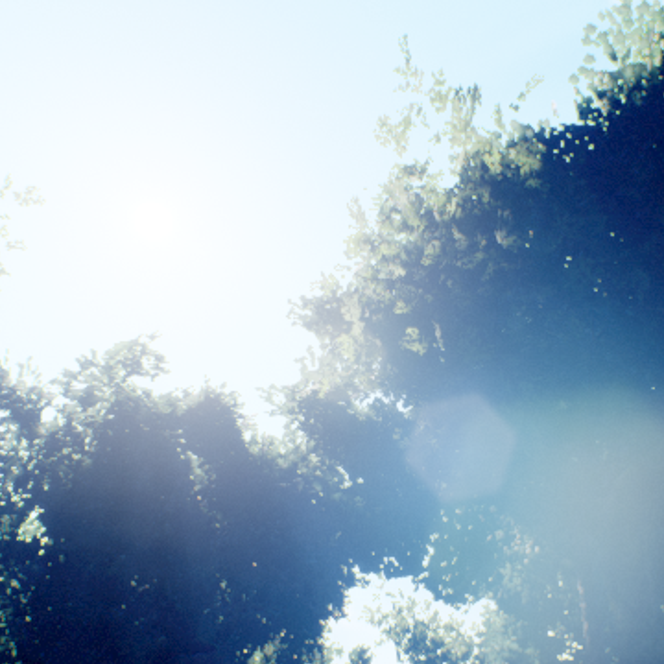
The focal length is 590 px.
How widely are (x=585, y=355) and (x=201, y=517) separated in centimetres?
2391

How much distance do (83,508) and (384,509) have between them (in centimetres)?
1879

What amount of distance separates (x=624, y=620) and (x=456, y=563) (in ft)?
25.4

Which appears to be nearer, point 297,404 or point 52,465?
point 297,404

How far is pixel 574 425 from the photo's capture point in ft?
72.2

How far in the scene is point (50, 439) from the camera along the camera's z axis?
36520 mm

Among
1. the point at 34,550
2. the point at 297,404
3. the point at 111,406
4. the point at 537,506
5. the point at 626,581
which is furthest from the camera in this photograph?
the point at 111,406

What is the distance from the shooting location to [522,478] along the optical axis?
21363 mm

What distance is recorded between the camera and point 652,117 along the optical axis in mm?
20004

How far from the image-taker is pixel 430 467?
23.3 meters

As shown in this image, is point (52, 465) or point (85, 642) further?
point (52, 465)

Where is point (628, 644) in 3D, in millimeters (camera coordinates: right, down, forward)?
(11602, 12307, 20740)

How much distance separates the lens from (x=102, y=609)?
122 ft

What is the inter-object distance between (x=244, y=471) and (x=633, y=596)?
821 inches

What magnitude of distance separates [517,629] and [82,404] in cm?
3172

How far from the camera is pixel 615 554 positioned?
23.0 metres

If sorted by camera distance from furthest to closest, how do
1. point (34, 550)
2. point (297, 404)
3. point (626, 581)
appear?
1. point (34, 550)
2. point (297, 404)
3. point (626, 581)

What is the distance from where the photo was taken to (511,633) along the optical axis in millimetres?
35934

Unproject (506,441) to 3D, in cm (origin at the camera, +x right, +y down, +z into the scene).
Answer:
(747, 478, 2404)

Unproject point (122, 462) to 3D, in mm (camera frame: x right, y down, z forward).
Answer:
(-11811, 7744, 34679)

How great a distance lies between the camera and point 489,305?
85.0 ft

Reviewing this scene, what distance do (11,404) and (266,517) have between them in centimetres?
1829
